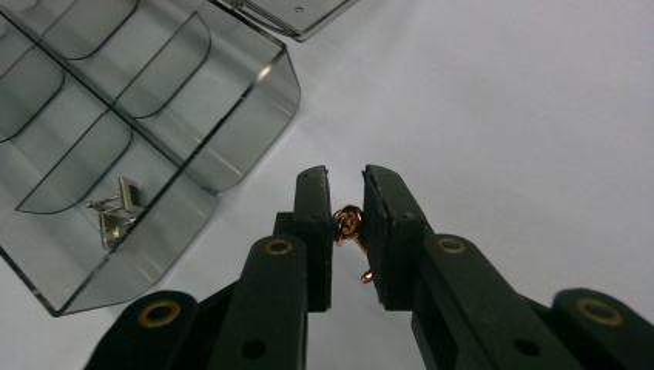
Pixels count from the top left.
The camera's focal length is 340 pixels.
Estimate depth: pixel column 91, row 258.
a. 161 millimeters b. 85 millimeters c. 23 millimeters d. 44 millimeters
a
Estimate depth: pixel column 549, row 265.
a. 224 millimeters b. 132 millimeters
b
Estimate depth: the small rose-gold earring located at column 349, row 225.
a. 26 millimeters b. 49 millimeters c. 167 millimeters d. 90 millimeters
d
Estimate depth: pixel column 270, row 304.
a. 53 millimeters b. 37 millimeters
a
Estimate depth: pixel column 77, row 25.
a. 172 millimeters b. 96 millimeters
a
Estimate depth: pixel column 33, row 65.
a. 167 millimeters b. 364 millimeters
a
